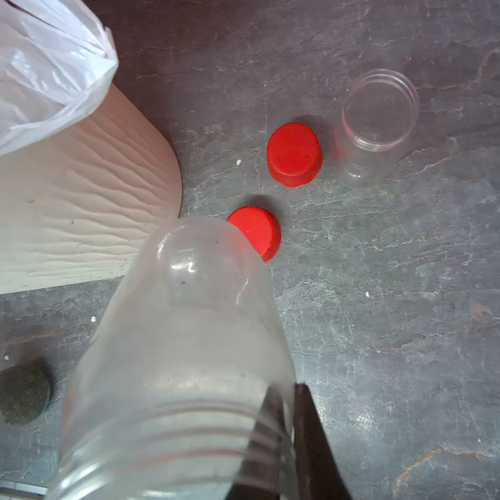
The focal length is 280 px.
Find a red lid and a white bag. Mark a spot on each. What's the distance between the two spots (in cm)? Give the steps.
Red lid: pixel (292, 150), depth ≈ 34.3 cm
White bag: pixel (1, 70), depth ≈ 13.7 cm
Difference across the image ≈ 15.3 cm
Depth difference = 34.3 - 13.7 = 20.6 cm
Distance = √(difference across the image² + depth difference²) = √(15.3² + 20.6²) = 25.7 cm
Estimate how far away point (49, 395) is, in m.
0.380
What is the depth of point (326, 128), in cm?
37.1
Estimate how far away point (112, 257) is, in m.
0.302
